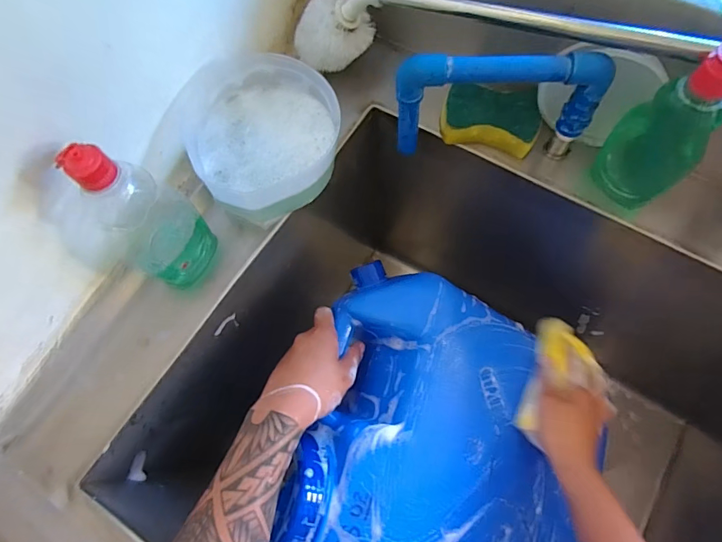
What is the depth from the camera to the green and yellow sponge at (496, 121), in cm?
45.6
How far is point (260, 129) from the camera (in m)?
0.392
